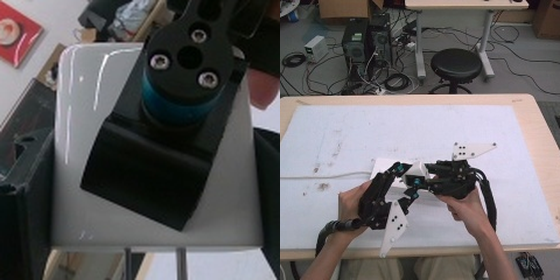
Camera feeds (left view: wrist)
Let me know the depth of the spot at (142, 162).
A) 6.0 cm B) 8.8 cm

B) 8.8 cm

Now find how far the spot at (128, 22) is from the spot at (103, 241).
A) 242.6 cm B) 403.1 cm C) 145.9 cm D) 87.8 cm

A) 242.6 cm

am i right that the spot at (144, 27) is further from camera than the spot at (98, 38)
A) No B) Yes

A) No

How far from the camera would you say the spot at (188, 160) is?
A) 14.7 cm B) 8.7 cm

B) 8.7 cm

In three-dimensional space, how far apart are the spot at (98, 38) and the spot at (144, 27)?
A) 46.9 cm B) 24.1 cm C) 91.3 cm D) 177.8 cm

C) 91.3 cm

